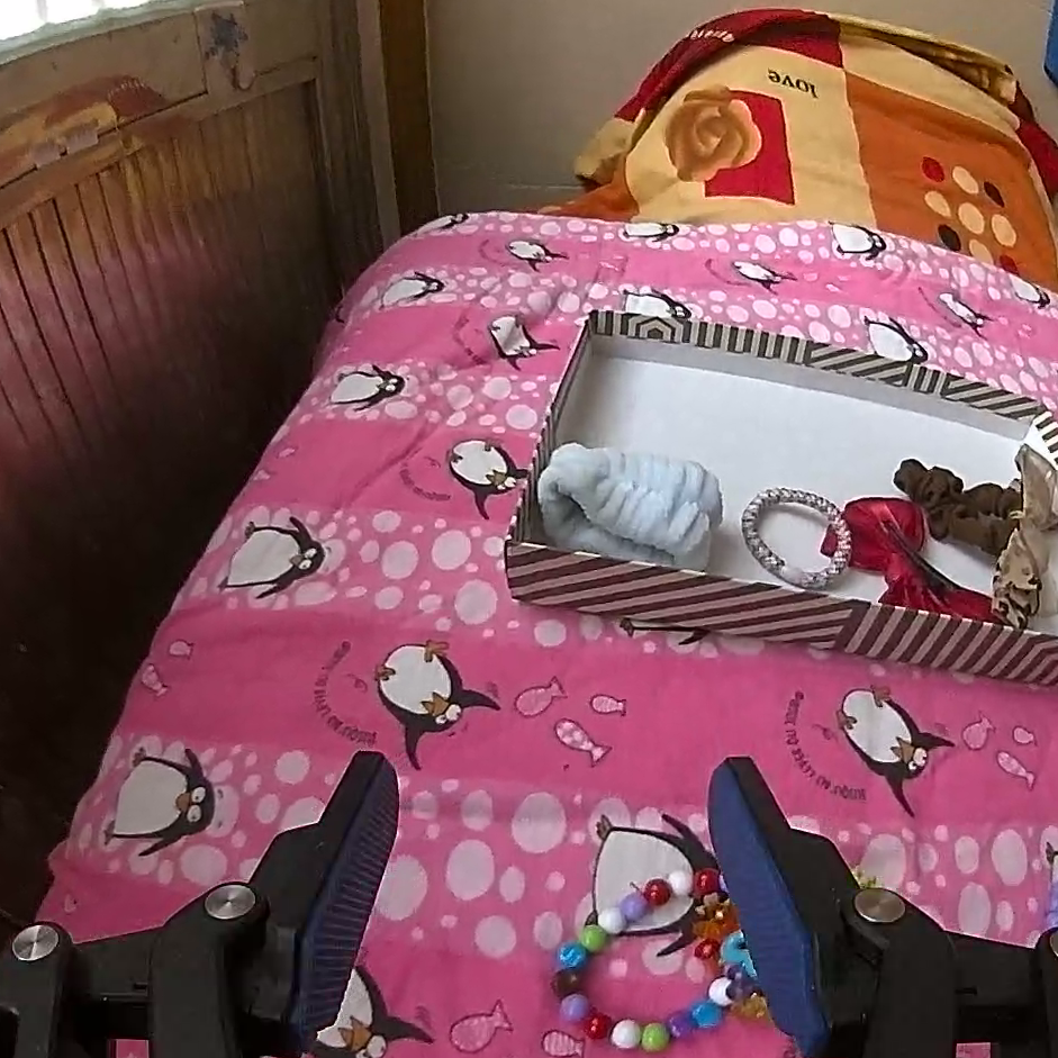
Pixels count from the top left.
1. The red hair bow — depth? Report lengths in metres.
about 0.311 m
